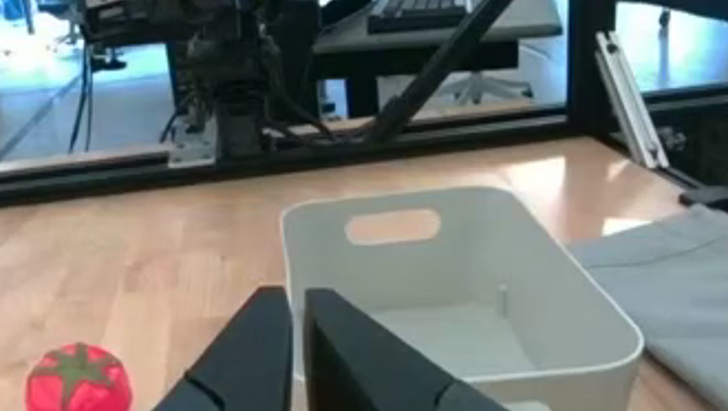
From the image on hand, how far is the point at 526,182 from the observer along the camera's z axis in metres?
0.69

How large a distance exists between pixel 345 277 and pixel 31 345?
216 millimetres

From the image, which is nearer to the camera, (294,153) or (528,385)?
(528,385)

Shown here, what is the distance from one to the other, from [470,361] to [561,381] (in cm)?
14.1

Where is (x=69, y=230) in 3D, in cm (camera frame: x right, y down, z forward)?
(-27.7, 2.4, 63.6)

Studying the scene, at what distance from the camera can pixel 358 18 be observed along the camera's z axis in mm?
1211

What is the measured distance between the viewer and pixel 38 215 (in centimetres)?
67.8

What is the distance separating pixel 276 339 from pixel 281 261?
476 mm

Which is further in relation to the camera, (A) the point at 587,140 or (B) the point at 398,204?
(A) the point at 587,140

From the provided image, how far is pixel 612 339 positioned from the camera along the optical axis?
323 millimetres

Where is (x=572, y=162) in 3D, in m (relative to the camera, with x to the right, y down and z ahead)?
(0.194, -0.041, 0.730)

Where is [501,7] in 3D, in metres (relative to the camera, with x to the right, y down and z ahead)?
(0.134, -0.199, 0.754)

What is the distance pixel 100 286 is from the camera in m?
0.53

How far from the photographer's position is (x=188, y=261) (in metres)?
0.56

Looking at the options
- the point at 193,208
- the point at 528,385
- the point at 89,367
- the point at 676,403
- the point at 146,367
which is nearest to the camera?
the point at 528,385

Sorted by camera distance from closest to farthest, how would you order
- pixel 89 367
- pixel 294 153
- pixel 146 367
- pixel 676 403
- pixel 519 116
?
pixel 89 367, pixel 676 403, pixel 146 367, pixel 294 153, pixel 519 116

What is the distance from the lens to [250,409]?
67 millimetres

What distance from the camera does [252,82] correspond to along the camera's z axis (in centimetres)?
71.7

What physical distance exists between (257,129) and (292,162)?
2.02 inches

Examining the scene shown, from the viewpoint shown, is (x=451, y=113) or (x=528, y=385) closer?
(x=528, y=385)

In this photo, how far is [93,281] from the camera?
53.7cm

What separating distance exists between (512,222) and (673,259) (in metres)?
0.14

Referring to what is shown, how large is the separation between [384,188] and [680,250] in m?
0.26
